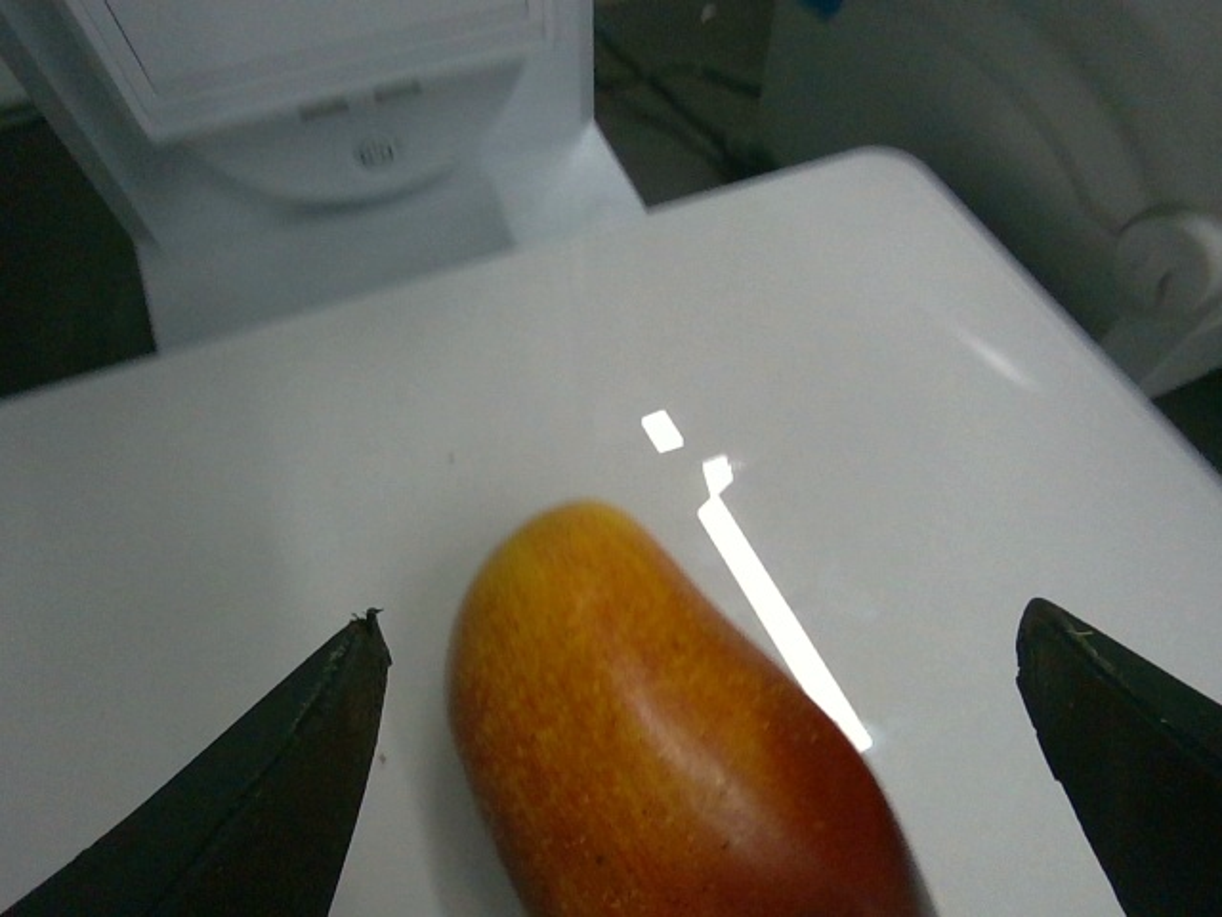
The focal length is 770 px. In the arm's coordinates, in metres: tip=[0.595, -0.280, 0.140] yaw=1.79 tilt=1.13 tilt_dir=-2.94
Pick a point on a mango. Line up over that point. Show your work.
Mango: at (655, 774)
Spot straight below the gripper: (684, 709)
Offset right in the image: about -0.004 m
Offset up in the image: about -0.009 m
Image right, in the arm's axes = (cos(yaw), sin(yaw)) = (cos(1.79), sin(1.79)) = (-0.217, 0.976)
Image up, in the arm's axes = (-sin(yaw), cos(yaw)) = (-0.976, -0.217)
Move = offset right * image right + offset up * image up = -0.004 * (-0.217, 0.976) + (-0.009) * (-0.976, -0.217) = (0.010, -0.002) m
New position = tip + move = (0.595, -0.280) + (0.010, -0.002) = (0.605, -0.282) m
Distance to move = sqrt(0.010^2 + (-0.002)^2) = 0.010 m
Lined up to begin with (within 0.02 m)? 0.010 < 0.02, so yes
